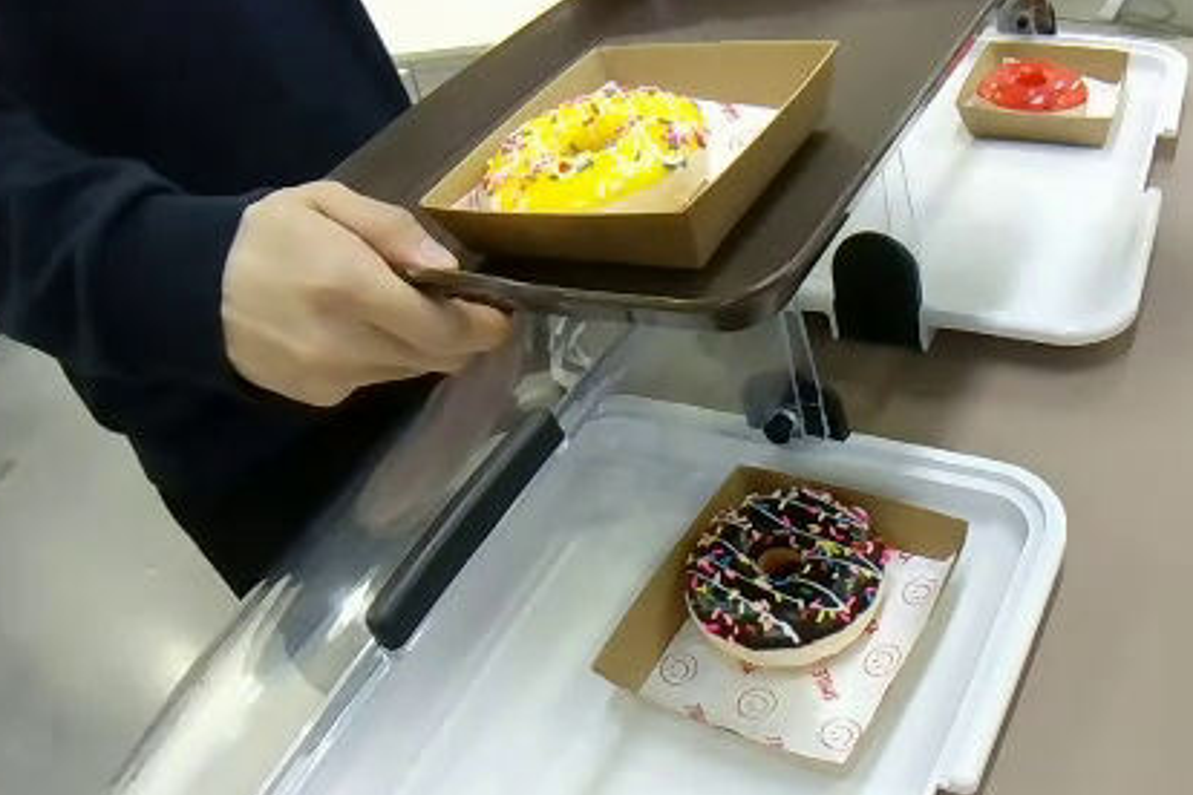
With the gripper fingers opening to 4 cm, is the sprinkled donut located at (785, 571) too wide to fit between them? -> Yes.
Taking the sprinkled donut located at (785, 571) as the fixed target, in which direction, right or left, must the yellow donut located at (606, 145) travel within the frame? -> Right.
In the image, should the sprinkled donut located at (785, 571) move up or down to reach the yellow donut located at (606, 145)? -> Up.
